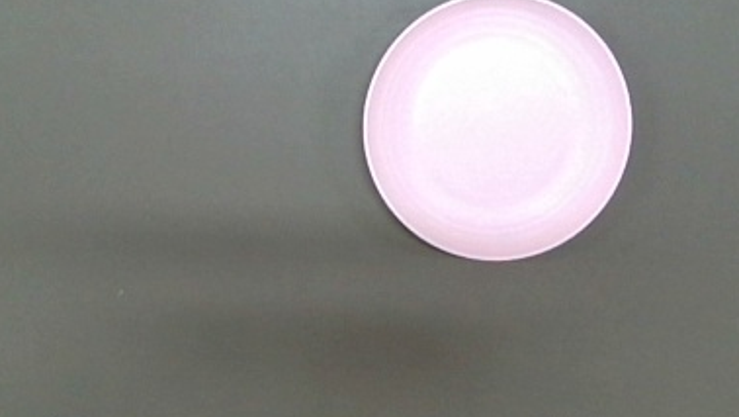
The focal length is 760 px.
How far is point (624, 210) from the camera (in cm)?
58.3
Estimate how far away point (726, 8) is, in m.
0.570
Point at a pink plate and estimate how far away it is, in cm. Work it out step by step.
Pixel: (497, 106)
Edges: (364, 126), (630, 126)
Apparent size = 630 − 364 = 266 px
Physical size ≈ 19.6 cm
Depth = focal length × physical size ÷ apparent size = 760 × 19.6 ÷ 266 = 56.0 cm
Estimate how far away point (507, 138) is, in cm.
57.5
